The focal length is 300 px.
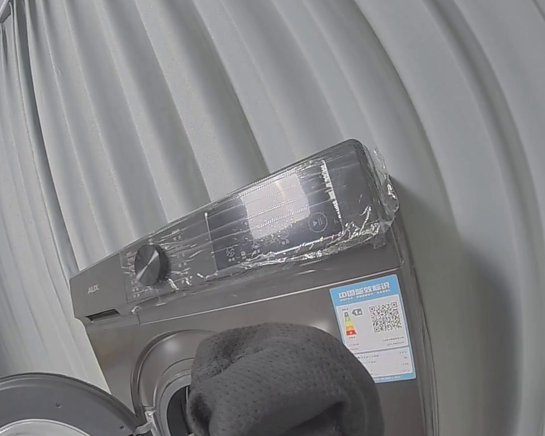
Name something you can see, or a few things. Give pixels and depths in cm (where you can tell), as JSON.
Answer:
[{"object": "black garment", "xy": [284, 388]}, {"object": "pale curtain", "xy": [461, 70]}, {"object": "grey washing machine", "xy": [299, 309], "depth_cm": 31.4}]

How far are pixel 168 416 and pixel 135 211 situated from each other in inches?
29.30

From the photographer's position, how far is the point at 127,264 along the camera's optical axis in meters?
0.426

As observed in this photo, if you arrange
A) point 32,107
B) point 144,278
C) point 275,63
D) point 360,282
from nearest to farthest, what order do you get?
point 360,282 < point 144,278 < point 275,63 < point 32,107

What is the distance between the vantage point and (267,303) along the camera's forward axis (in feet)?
1.079

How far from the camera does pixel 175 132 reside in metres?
0.963

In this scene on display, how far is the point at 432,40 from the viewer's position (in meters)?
0.603

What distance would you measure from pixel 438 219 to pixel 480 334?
0.308 m

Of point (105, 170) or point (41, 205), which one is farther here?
point (41, 205)

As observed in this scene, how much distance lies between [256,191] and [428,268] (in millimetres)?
502

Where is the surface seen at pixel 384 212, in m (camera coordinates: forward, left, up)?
(0.275, -0.103, 0.007)

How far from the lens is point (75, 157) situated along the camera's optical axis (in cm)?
113.5

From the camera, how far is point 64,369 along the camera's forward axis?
139.6 cm

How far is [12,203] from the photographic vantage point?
1.462 meters

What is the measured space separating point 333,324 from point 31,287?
2.004 m

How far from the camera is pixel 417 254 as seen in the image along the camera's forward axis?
0.646 meters

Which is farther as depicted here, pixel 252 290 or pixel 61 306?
pixel 61 306

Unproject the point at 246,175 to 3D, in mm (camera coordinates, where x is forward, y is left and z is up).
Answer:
(873, 73, 126)
